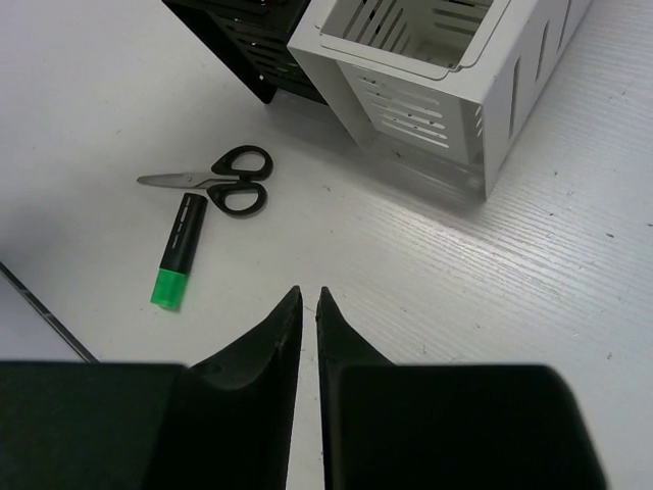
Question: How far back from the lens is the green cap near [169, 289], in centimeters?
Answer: 35 centimeters

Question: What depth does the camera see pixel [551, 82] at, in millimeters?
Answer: 277 millimeters

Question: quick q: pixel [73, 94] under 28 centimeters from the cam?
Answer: nope

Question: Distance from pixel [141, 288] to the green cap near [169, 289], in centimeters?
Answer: 5 centimeters

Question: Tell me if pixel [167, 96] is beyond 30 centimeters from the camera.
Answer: yep

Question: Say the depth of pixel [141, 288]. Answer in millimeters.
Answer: 382 millimeters

